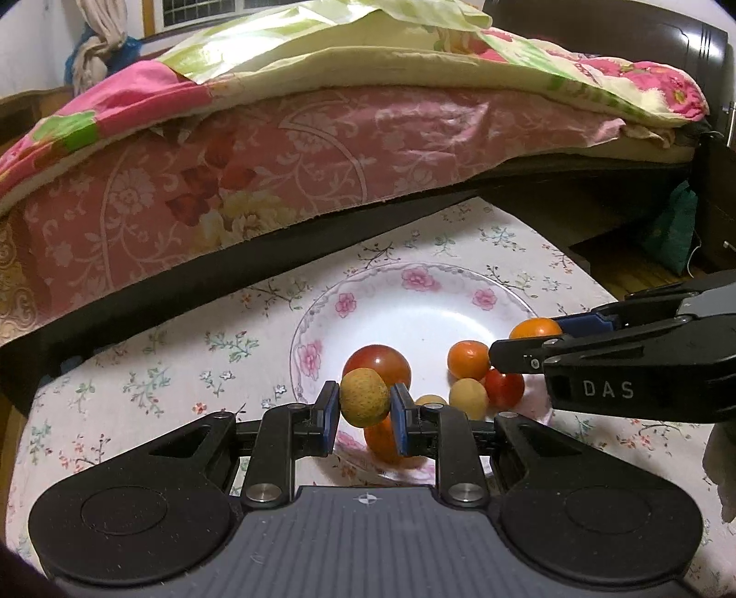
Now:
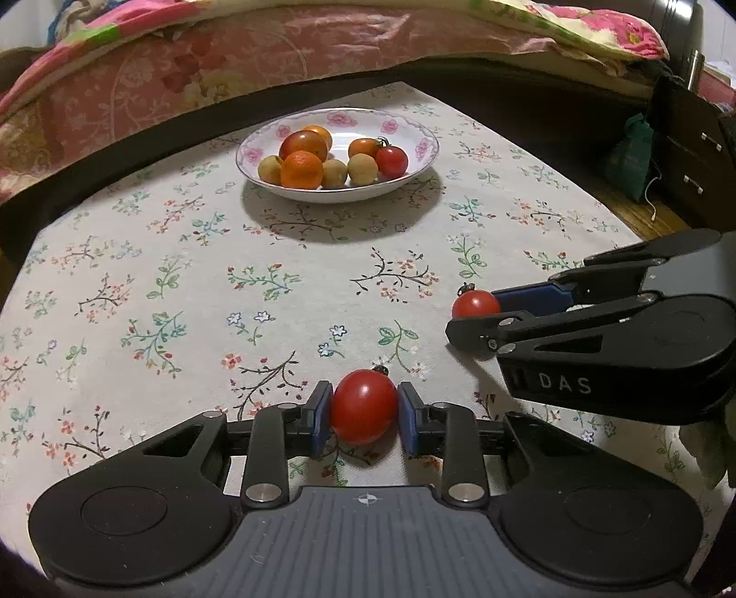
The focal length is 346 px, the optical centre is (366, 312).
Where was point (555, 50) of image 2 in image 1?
[623, 132]
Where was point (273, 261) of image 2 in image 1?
hidden
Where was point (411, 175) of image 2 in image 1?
hidden
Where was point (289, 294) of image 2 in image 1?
out of view
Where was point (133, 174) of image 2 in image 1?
[144, 333]
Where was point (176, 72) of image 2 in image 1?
[186, 194]
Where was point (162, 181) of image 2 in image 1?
[184, 357]
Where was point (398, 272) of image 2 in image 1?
hidden
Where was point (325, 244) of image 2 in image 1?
hidden
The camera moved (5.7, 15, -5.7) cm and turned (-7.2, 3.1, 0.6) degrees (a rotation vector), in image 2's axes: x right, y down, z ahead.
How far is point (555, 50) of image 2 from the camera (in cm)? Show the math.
In image 1: (623, 132)
Lens distortion: too large to triangulate
Depth by eye ~ 47.1 cm
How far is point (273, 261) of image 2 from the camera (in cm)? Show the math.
In image 1: hidden, so can't triangulate
Depth by eye ~ 23.3 cm
